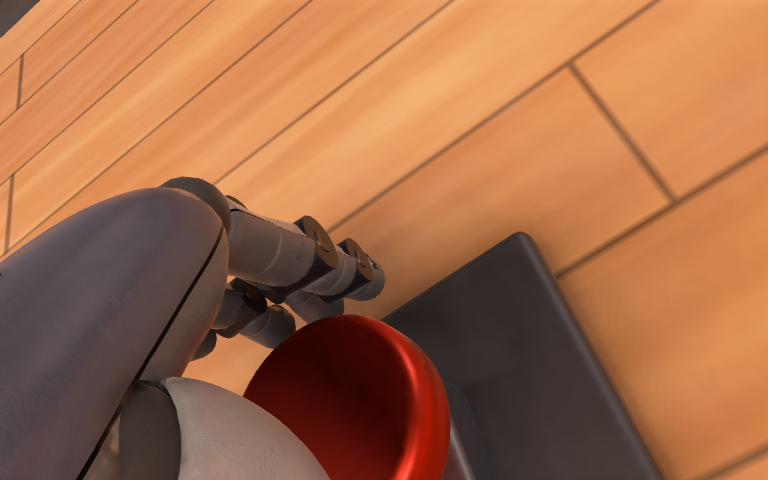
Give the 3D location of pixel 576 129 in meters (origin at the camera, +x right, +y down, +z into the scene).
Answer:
(0.063, -0.036, 0.238)

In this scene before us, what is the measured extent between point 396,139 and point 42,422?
21.6 centimetres

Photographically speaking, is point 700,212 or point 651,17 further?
point 651,17

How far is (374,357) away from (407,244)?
9.9 cm

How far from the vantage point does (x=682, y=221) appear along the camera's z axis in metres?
0.204

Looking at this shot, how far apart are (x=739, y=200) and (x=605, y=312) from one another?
0.154ft

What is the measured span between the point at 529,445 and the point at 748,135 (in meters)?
0.106

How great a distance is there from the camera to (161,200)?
12.7cm

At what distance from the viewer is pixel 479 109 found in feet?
0.873

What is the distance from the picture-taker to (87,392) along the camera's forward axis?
3.44 inches

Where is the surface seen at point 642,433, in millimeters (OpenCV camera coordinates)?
(64, 48, 180)

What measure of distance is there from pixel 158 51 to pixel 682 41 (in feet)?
1.018

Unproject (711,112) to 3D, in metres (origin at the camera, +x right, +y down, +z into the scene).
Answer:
(0.096, -0.038, 0.213)

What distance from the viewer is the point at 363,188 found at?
0.925 ft

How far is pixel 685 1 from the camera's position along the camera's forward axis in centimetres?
23.6

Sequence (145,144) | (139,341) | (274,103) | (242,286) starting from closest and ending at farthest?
(139,341), (242,286), (274,103), (145,144)

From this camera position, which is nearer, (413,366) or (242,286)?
(413,366)

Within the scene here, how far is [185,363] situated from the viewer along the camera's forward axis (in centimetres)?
11.2

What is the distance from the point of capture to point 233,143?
0.346 m

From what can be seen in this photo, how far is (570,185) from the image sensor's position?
9.04 inches

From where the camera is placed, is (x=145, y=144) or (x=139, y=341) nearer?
(x=139, y=341)

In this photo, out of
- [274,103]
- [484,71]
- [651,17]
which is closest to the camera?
[651,17]

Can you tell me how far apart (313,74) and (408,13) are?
2.05 inches
